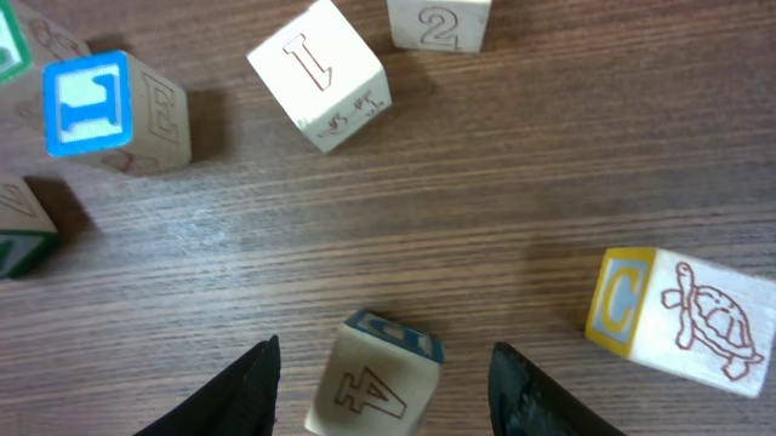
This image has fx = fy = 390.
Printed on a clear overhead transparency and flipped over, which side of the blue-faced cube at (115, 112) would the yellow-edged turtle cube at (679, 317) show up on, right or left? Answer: Left
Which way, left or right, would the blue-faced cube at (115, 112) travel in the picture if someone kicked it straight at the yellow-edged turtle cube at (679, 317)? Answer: Right
